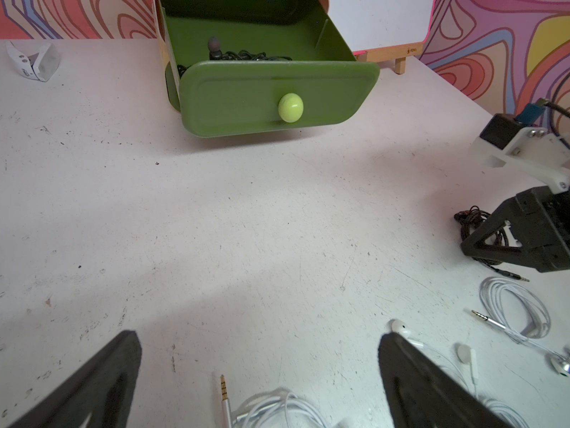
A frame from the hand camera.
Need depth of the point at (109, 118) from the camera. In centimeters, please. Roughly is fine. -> Around 29 cm
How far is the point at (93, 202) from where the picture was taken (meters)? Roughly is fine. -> Around 0.23 m
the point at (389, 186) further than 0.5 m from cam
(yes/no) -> No
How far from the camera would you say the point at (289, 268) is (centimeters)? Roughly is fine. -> Around 24 cm
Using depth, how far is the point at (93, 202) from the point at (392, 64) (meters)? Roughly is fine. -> Around 0.67 m
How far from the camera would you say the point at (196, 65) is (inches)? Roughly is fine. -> Around 7 in
